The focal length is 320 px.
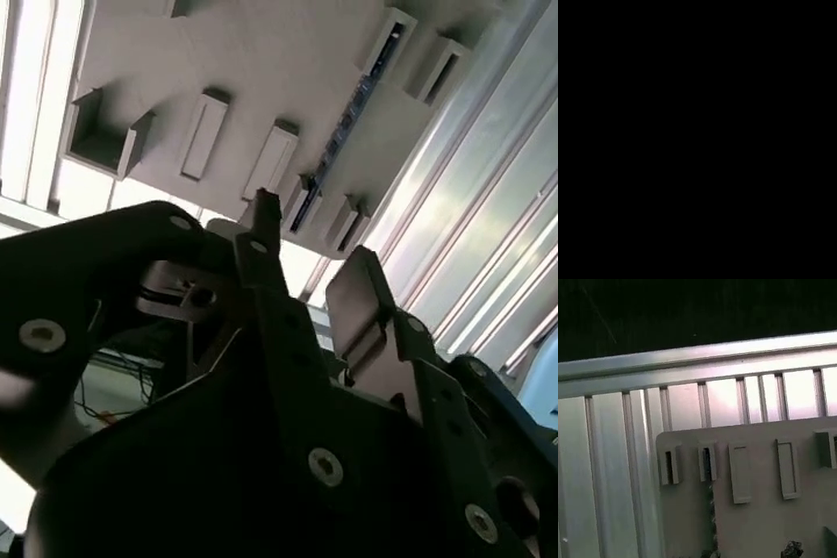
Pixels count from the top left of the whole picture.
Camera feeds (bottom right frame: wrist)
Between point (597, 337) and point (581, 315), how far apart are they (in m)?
0.102

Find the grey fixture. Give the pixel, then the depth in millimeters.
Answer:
(792, 526), 307 millimeters

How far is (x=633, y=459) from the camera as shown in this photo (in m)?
0.335

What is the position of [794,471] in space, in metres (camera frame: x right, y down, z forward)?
(0.092, 0.051, 0.299)

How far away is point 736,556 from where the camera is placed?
1.025ft

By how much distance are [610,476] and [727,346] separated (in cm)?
18.0

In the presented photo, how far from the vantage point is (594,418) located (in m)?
0.341

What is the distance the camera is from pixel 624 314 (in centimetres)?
117.5

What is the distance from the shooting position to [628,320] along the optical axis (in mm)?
1172

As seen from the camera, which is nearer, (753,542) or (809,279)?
(753,542)

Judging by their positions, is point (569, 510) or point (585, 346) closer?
point (569, 510)

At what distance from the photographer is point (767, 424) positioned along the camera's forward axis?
0.314m

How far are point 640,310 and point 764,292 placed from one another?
44.4cm

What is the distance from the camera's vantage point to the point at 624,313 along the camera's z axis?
3.857 ft

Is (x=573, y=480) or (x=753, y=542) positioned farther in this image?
(x=573, y=480)

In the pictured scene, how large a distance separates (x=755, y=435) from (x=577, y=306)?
1094mm

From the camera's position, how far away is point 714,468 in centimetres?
29.5

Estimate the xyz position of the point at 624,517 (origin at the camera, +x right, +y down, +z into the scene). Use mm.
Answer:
(-74, 101, 332)
